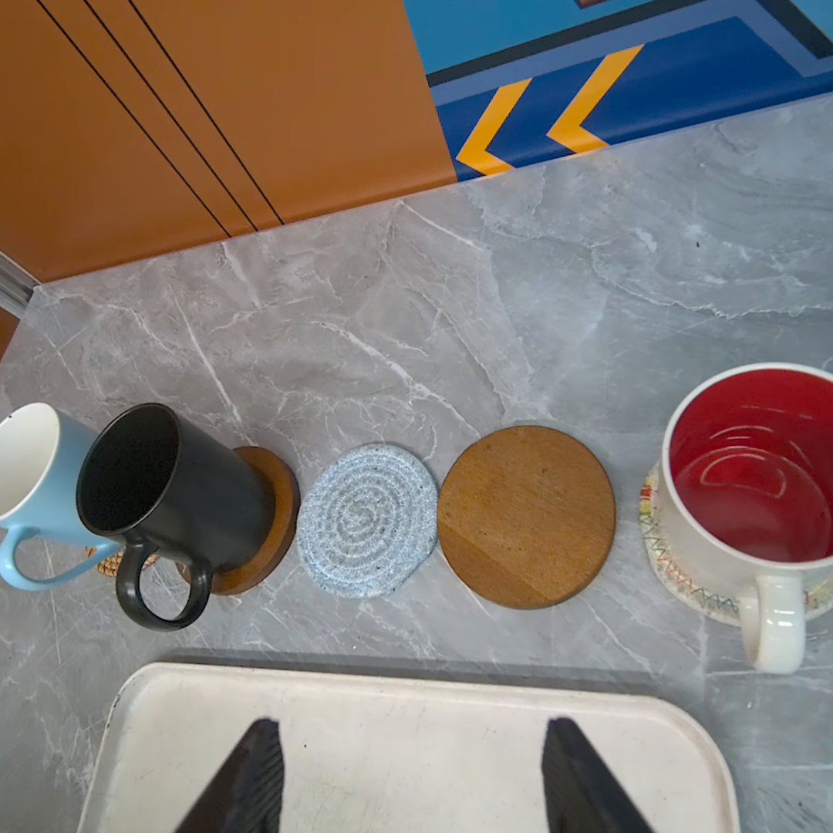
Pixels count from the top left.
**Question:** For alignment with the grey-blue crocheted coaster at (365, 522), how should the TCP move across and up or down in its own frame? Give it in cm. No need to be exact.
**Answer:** Left by 3 centimeters; down by 12 centimeters.

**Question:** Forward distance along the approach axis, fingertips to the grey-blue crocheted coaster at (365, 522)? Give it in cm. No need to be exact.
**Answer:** 24 centimeters.

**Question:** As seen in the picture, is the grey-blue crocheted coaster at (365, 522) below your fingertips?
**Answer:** No.

